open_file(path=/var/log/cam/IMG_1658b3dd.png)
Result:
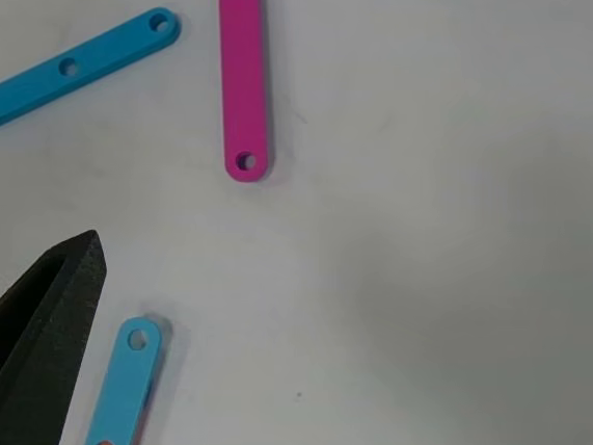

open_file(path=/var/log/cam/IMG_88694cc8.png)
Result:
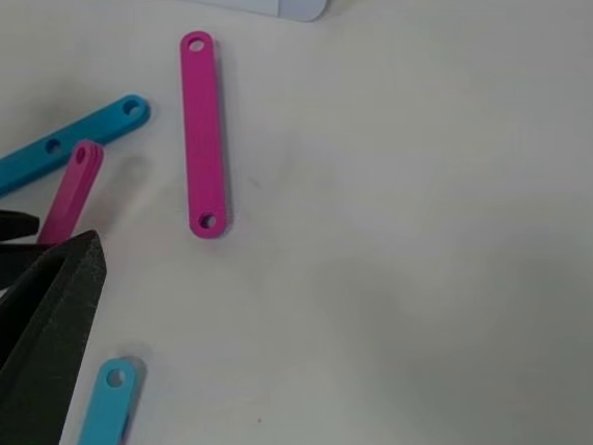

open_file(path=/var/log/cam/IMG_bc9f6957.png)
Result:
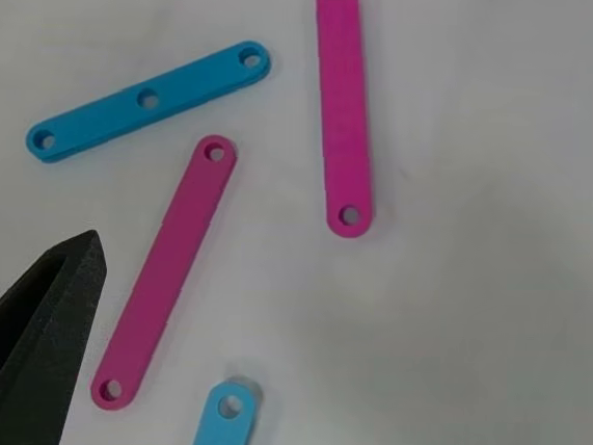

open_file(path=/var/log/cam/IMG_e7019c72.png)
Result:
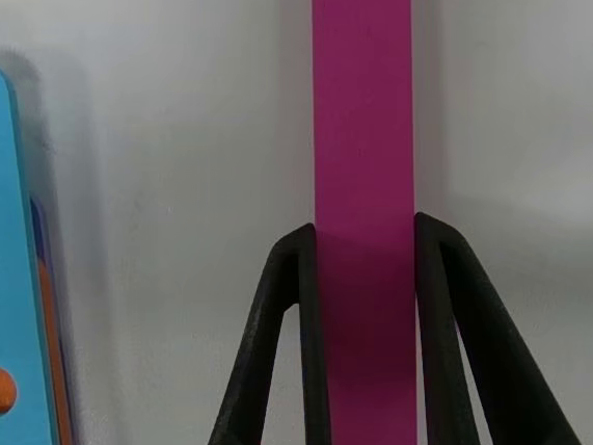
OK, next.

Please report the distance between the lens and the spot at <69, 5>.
~13.4 cm.

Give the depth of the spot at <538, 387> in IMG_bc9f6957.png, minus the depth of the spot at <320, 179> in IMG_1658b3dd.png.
-4.5 cm.

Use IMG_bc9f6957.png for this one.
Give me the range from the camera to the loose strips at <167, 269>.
~29.2 cm.

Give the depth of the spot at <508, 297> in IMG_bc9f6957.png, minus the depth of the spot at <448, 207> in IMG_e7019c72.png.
15.8 cm.

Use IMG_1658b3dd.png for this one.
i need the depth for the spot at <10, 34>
~36.7 cm.

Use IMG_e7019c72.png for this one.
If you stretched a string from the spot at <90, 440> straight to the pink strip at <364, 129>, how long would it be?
~8.0 cm.

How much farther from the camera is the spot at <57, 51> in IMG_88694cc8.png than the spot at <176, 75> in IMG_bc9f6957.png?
11.6 cm.

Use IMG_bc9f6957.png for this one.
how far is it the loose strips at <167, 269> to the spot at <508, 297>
~14.8 cm.

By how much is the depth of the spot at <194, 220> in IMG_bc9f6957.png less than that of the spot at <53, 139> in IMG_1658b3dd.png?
4.8 cm.

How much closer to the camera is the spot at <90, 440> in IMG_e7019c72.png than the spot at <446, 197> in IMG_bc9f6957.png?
17.3 cm.

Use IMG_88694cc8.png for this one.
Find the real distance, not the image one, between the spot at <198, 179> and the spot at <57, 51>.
~14.0 cm.

